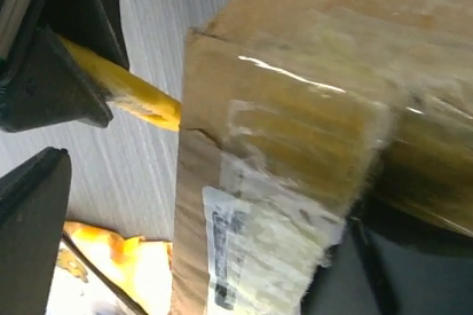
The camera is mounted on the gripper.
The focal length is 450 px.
> If the arm must grab whichever item is horizontally nearer the right edge of the image, which does it take, the white label seen at (255, 254) or the knife seen at (135, 91)?
the white label
> If the white label seen at (255, 254) were turned to face the knife seen at (135, 91), would it be facing to the left or right in the photo?
left
